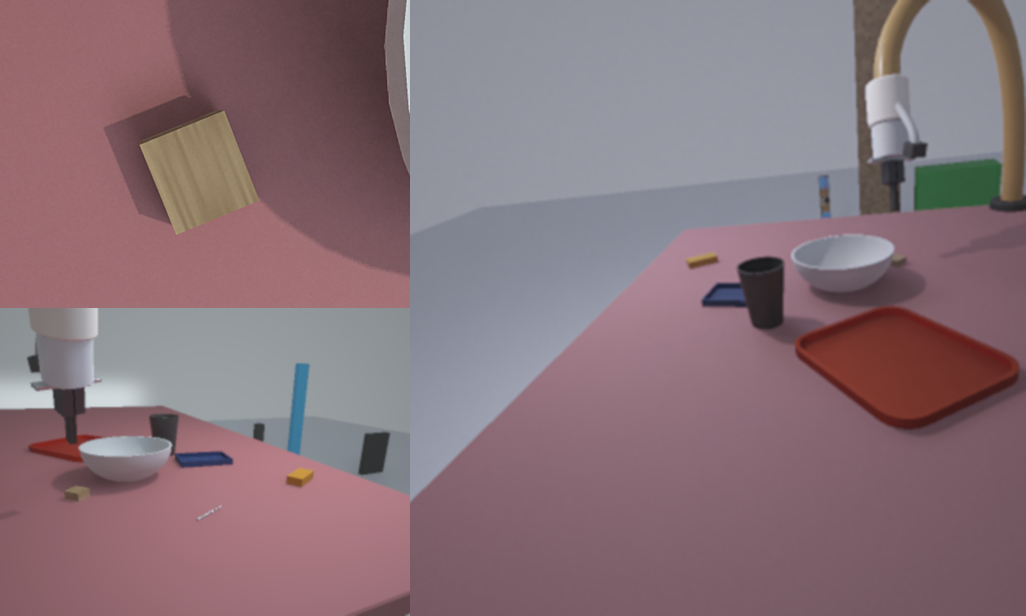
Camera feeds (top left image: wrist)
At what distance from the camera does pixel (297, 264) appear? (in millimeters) 205 mm
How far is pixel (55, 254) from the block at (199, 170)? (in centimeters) 5.1 cm
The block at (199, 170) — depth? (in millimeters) 185 mm
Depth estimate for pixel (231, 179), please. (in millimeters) 186 mm
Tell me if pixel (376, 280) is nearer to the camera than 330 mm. yes
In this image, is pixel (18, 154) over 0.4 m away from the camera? no
